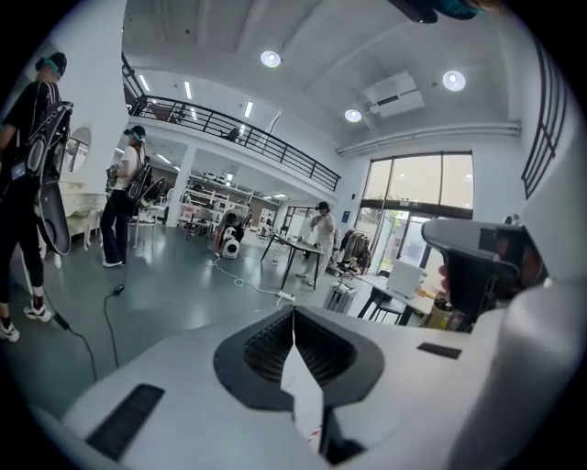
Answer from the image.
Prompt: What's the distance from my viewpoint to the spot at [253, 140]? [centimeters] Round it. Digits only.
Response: 418

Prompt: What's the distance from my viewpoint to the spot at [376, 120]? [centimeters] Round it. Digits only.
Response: 370

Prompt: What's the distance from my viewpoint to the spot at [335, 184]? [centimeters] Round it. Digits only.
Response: 578

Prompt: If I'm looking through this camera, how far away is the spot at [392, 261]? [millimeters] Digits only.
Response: 3742

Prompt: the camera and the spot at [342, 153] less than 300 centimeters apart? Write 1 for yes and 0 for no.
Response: 0

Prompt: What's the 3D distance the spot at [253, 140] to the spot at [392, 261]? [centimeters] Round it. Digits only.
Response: 609

